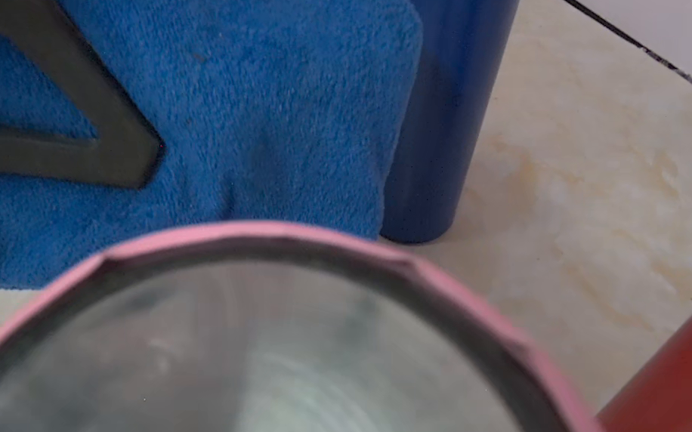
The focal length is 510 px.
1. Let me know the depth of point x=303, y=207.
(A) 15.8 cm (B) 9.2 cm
A
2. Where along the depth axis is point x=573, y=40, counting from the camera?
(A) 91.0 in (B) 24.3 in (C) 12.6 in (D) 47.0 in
B
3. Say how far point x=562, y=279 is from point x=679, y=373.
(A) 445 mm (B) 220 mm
B
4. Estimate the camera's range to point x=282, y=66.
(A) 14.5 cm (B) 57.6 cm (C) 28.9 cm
A
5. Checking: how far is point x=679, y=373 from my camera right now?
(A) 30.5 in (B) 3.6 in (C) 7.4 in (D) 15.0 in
C
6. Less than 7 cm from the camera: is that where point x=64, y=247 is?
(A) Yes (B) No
B
